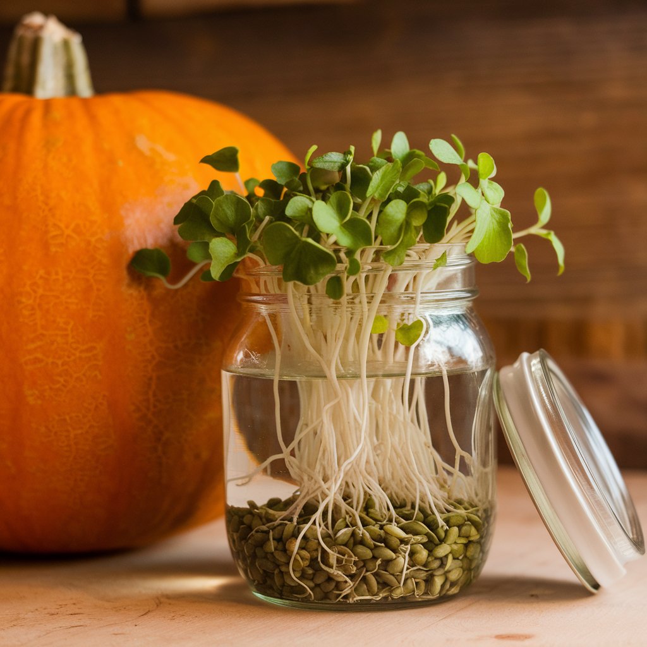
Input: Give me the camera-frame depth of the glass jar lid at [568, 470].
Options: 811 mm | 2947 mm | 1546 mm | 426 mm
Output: 426 mm
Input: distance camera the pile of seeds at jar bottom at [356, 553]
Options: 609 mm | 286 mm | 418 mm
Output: 418 mm
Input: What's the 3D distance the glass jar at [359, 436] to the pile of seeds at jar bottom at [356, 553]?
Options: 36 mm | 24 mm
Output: 36 mm
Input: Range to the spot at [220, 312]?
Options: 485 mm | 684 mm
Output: 485 mm
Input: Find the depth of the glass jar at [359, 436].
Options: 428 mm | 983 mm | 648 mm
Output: 428 mm
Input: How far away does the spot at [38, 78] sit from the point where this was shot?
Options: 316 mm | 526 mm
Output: 526 mm
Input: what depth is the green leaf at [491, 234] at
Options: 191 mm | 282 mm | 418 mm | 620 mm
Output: 418 mm
